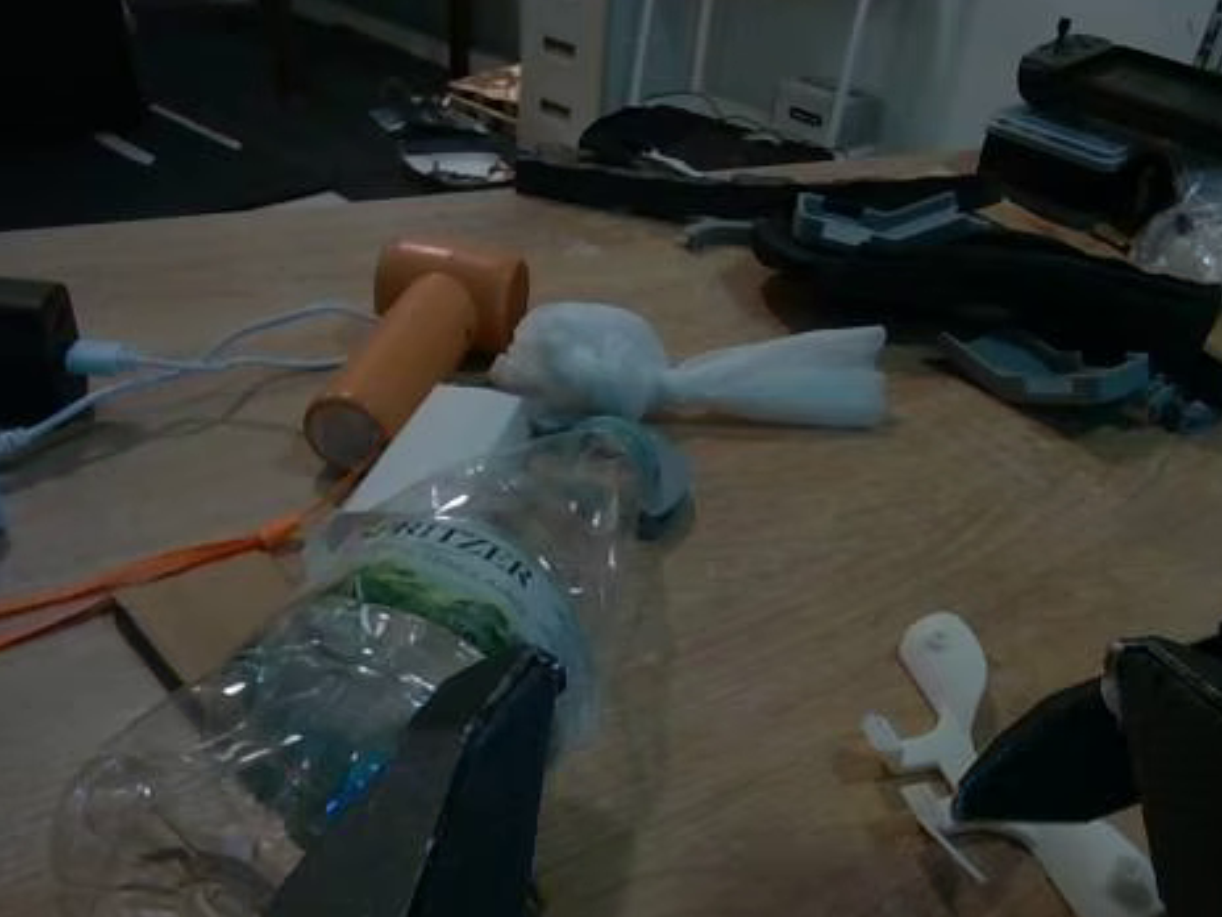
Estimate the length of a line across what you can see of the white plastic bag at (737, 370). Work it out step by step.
Physical size ≈ 14.6 cm
Edges: (505, 352), (883, 382)
Size in pixels = √((883 − 505)² + (382 − 352)²) = 379 px
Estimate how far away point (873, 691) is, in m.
0.302
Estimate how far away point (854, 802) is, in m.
0.268
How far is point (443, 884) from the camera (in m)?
0.077
